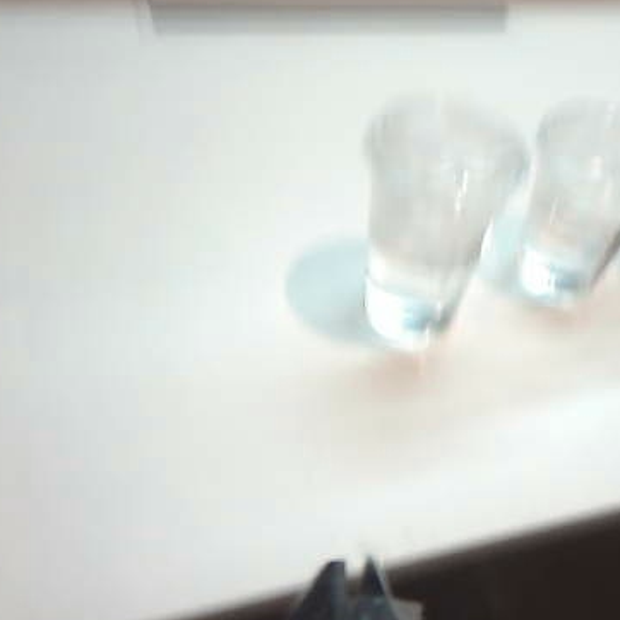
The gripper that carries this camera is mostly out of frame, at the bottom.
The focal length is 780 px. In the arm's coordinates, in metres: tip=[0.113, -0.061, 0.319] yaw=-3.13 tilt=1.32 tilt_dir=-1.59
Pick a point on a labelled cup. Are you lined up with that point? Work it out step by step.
Labelled cup: at (449, 160)
Where the gripper would land, going straight down: below the picture
Error right in the picture: about 0.041 m
Error up in the picture: about 0.320 m
Picture right, in the arm's axes = (cos(yaw), sin(yaw)) = (cos(-3.13), sin(-3.13)) = (-1.000, -0.012)
Picture up, in the arm's axes = (-sin(yaw), cos(yaw)) = (0.012, -1.000)
Move = error right * picture right + error up * picture up = 0.041 * (-1.000, -0.012) + 0.320 * (0.012, -1.000) = (-0.037, -0.320) m
Target = tip + move = (0.113, -0.061) + (-0.037, -0.320) = (0.076, -0.381) m
Distance to move = sqrt((-0.037)^2 + (-0.320)^2) = 0.322 m
Lined up (within 0.02 m)? 0.322 >= 0.02, so no
